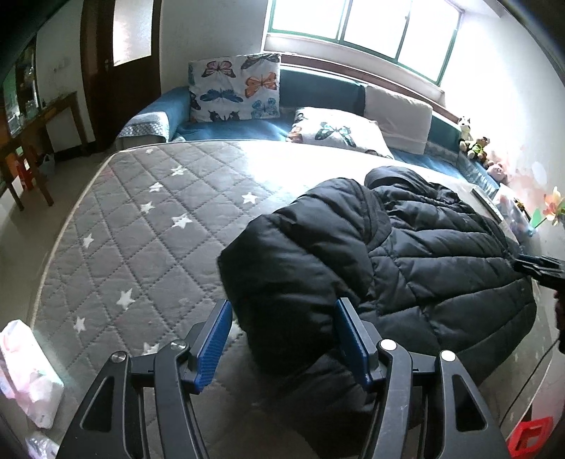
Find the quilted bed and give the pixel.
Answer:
(134, 226)

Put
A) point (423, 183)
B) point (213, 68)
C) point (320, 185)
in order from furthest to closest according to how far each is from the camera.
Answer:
point (213, 68) → point (423, 183) → point (320, 185)

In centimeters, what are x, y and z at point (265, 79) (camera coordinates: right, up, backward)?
(-11.5, 108.4, -114.3)

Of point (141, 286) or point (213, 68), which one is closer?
point (141, 286)

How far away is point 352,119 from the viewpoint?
3.889 feet

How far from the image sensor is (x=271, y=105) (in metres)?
1.263

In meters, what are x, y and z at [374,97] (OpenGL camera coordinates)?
(0.686, 1.080, -1.250)

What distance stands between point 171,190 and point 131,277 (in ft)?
0.525

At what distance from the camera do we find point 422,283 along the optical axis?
0.150m

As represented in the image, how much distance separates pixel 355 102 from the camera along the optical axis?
1.317 metres

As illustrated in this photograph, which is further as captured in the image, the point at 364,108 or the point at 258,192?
the point at 364,108

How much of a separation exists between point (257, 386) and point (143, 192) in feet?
1.081

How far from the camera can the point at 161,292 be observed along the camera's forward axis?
0.210 metres

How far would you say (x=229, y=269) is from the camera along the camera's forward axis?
0.141 metres

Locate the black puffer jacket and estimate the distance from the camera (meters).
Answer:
(406, 268), 0.159 meters

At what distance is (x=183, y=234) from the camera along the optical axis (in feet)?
0.860

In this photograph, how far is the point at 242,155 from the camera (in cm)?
39.3

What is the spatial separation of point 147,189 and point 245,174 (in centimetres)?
17.4

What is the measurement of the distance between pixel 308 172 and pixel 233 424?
39.6 cm
